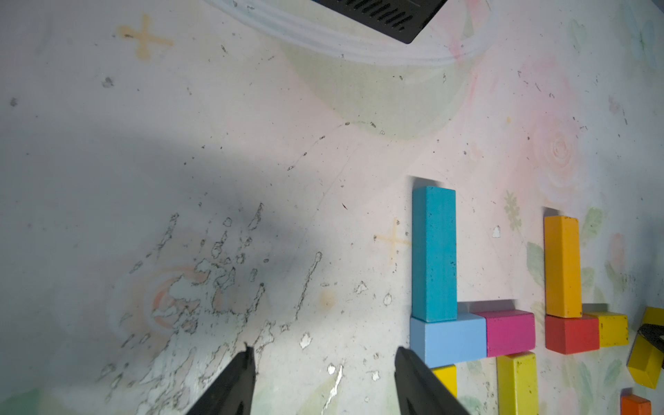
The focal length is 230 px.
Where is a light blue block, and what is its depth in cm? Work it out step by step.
Pixel: (434, 201)
Edge pixels: (412, 254), (456, 254)
Apparent size = 456 − 412 = 44 px
Real size ≈ 3.1 cm
Distance = focal length × real size ÷ apparent size = 230 × 3.1 ÷ 44 = 16.2 cm
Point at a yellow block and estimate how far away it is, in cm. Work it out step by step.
Pixel: (517, 366)
Edge pixels: (498, 384), (537, 383)
Apparent size = √((537 − 498)² + (384 − 383)²) = 39 px
Real size ≈ 3.2 cm
Distance = focal length × real size ÷ apparent size = 230 × 3.2 ÷ 39 = 18.9 cm
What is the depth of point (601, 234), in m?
0.27
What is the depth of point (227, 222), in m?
0.13
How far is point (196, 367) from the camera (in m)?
0.12
